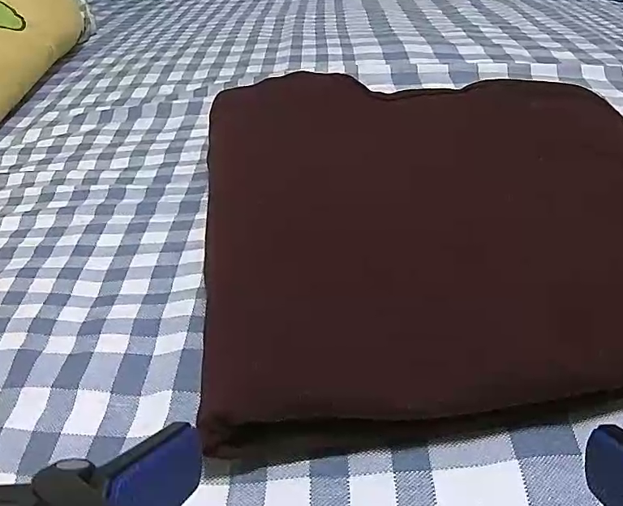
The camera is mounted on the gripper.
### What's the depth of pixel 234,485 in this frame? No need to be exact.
214 millimetres

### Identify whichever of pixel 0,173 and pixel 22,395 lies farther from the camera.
pixel 0,173

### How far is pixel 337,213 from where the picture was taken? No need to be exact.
305 millimetres

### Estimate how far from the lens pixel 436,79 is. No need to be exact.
611 millimetres

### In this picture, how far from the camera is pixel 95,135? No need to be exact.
549 millimetres

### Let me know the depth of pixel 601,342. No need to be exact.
214 millimetres

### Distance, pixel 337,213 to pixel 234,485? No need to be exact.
147 millimetres

